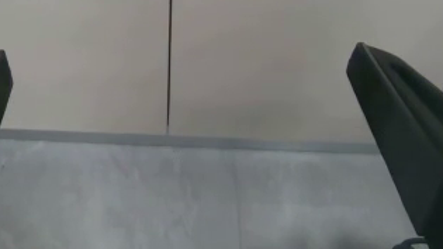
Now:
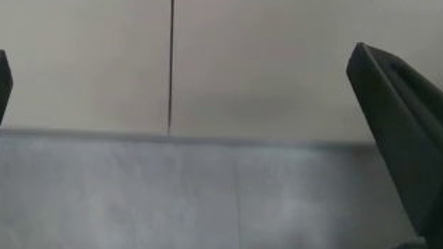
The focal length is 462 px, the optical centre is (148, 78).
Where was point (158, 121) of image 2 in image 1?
[156, 122]
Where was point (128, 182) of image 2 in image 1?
[126, 185]
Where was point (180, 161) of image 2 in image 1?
[179, 164]
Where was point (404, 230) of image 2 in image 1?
[405, 231]
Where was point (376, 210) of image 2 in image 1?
[379, 214]
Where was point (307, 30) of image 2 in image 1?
[306, 23]
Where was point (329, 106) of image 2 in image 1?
[330, 105]
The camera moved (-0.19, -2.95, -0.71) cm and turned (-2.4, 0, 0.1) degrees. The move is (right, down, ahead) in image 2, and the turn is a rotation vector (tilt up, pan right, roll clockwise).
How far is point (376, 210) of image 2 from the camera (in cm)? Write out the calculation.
Same point in image 1: (379, 214)
Lens distortion: small
With the camera's turn undone = (379, 214) rotated by (2.4, 0, -0.1) degrees = (377, 193)
Shift in y = 193 - 210 = -17 px
Pixels from centre = 193 - 78 = 115 px
Depth = (focal length * move down - pixels from centre * move ahead) / shift = (462 * (-2.95) - 115 * (-0.71)) / (-17) = (-1362.9 - (-81.65)) / (-17) = -1281.25 / (-17) = 75.4 cm
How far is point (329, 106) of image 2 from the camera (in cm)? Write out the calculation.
Same point in image 1: (330, 105)
Lens distortion: small
With the camera's turn undone = (330, 105) rotated by (2.4, 0, -0.1) degrees = (330, 85)
Shift in y = 85 - 106 = -21 px
Pixels from centre = 85 - 78 = 7 px
Depth = (focal length * move down - pixels from centre * move ahead) / shift = (462 * (-2.95) - 7 * (-0.71)) / (-21) = (-1362.9 - (-4.97)) / (-21) = -1357.93 / (-21) = 64.7 cm
